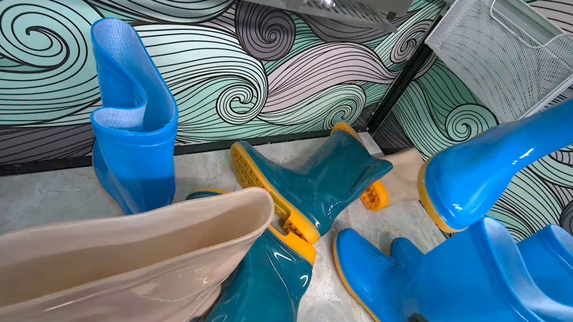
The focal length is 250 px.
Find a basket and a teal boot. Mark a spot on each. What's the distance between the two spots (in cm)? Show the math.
Basket: pixel (500, 46), depth ≈ 48.8 cm
Teal boot: pixel (325, 182), depth ≈ 51.3 cm
Difference in the image plane ≈ 42.8 cm
Depth difference = 51.3 - 48.8 = 2.5 cm
Distance = √(difference in the image plane² + depth difference²) = √(42.8² + 2.5²) = 42.9 cm
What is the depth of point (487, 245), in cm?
26.8
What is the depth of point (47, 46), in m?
0.325
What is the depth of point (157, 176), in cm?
23.5
